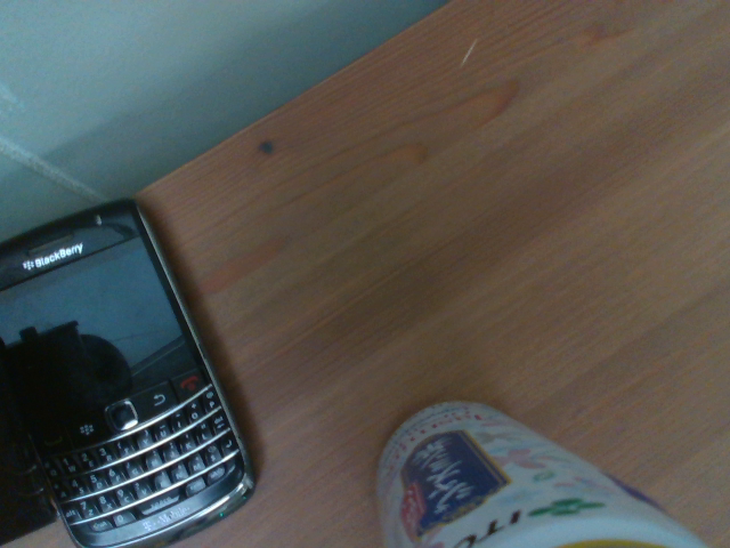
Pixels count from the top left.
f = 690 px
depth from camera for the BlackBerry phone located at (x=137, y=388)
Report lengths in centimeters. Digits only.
25.9
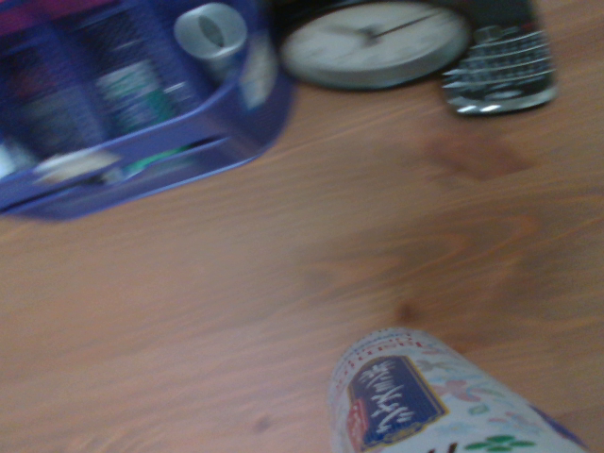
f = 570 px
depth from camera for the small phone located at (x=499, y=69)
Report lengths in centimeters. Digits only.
35.1
